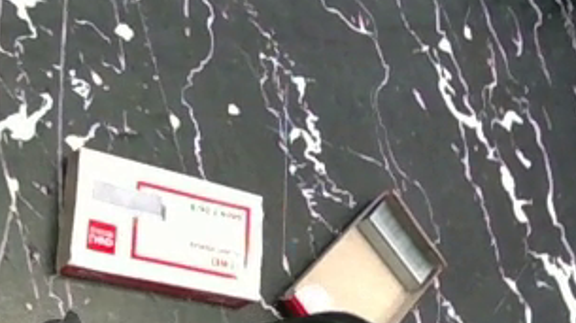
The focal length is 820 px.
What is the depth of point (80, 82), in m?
0.274
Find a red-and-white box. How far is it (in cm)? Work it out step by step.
Position in the image: (161, 231)
Opposite edges: (152, 289), (173, 172)
Size in the image = √((173 - 152)² + (289 - 172)²) = 119 px
Physical size ≈ 4.0 cm
Distance from the camera = focal length × physical size / size in the image = 820 × 4.0 / 119 = 27.6 cm
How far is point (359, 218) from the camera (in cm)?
31.8
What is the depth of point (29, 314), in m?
0.244
